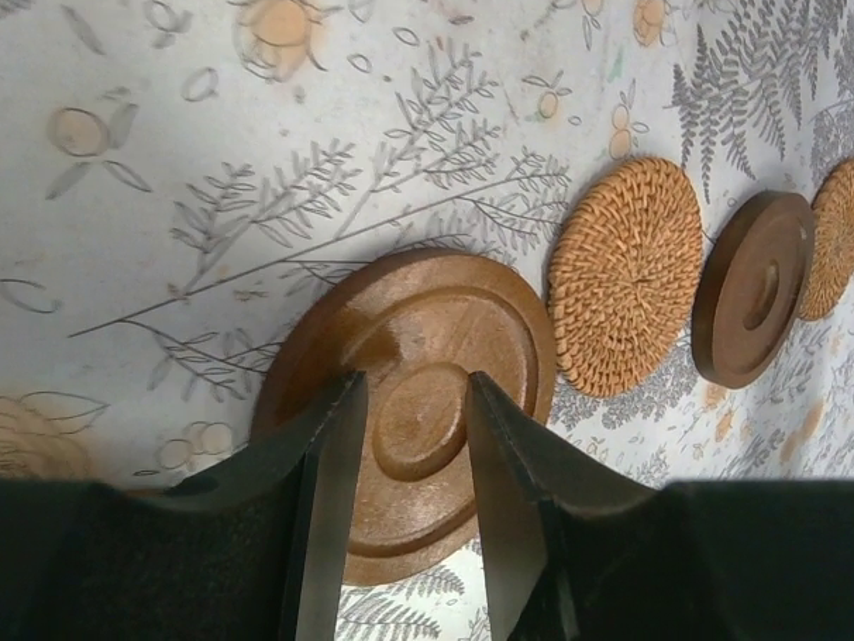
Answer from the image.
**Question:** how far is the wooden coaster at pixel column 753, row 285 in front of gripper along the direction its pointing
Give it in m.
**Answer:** 0.110m

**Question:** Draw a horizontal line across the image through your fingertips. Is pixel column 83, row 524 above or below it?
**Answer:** below

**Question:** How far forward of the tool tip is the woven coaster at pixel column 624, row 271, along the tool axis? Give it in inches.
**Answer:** 2.7in

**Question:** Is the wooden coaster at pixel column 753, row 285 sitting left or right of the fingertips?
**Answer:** right

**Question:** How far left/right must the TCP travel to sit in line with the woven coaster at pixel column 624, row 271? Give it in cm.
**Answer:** 8.3cm to the right

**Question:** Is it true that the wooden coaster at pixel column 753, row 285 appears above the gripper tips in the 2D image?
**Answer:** yes

